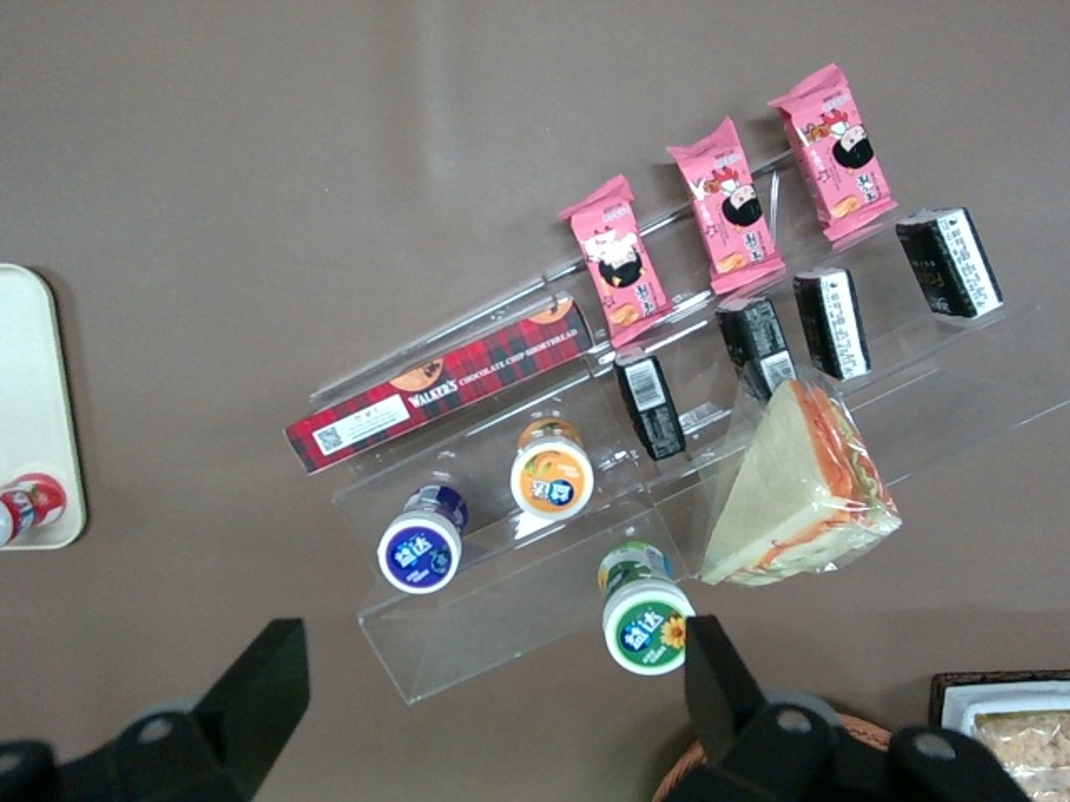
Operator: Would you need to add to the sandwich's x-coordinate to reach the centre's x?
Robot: No
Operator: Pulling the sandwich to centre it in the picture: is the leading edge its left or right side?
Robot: Left
